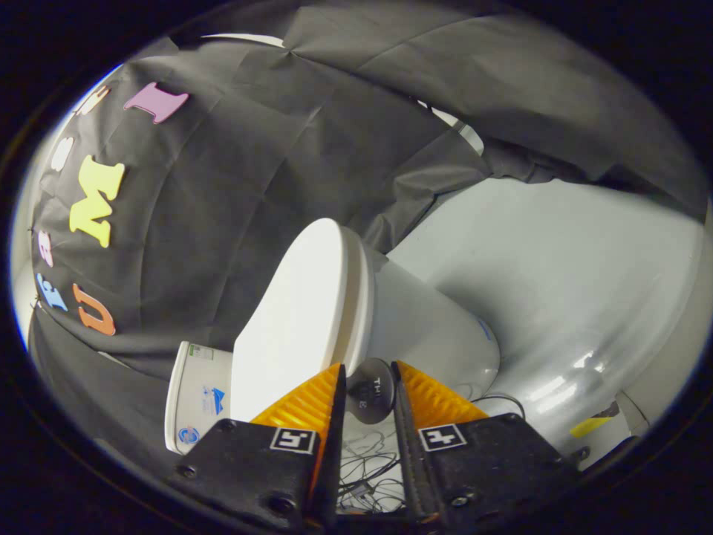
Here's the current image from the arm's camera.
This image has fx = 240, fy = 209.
Using depth, how far is the pale floor at 555,282 from the black cloth wall at 243,171?
1014 mm
Can you tell how much farther the camera is from the surface at 463,149 than from the surface at 538,190?
193 mm
How far into the scene is the pale floor at 555,282, counting from the camera?
365 mm
